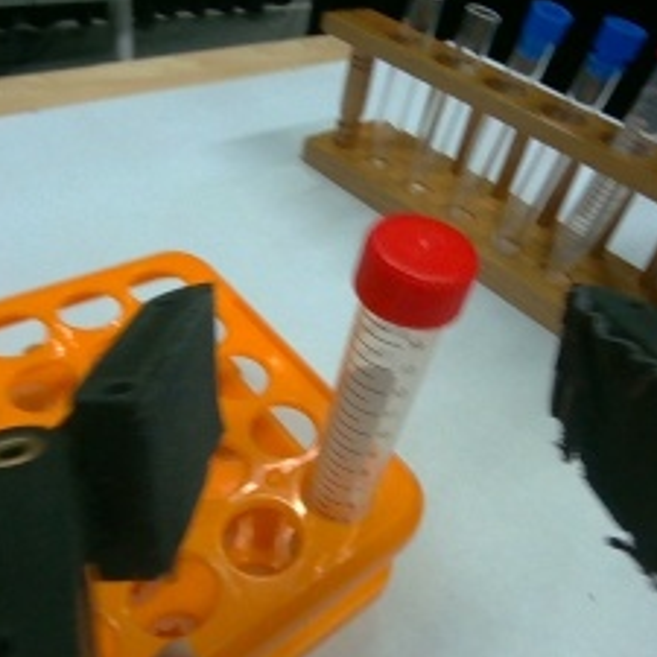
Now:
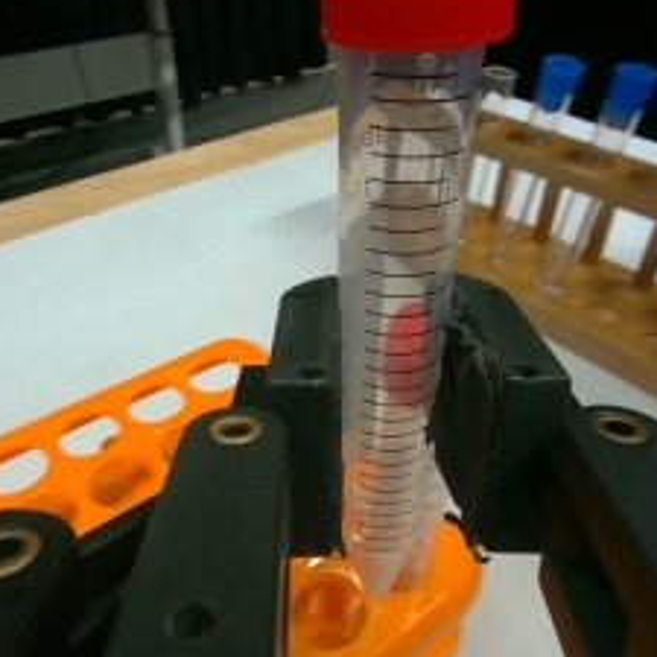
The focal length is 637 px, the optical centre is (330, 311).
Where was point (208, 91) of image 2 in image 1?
[163, 13]
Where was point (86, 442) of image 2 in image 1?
[7, 342]
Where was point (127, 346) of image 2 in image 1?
[58, 254]
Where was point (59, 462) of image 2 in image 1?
out of view
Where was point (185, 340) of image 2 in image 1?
[123, 254]
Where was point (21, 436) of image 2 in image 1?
out of view
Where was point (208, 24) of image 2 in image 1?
out of view
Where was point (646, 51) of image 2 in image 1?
hidden
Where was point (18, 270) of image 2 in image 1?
out of view
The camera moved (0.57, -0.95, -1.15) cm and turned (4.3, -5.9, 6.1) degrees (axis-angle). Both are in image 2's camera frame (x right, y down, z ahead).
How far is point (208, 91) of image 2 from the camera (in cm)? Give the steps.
Same point in image 1: (163, 13)
Lens distortion: small
Corrected for the turn = (163, 13) rotated by (-4.3, 5.9, -6.1) degrees = (209, 90)
Shift in x = 209 − 208 = 1 px, too small to triangulate
Depth by eye ≈ 235.2 cm
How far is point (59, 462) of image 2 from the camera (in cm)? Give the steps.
Same point in image 1: out of view, so can't triangulate
Depth by eye ≈ 18.6 cm
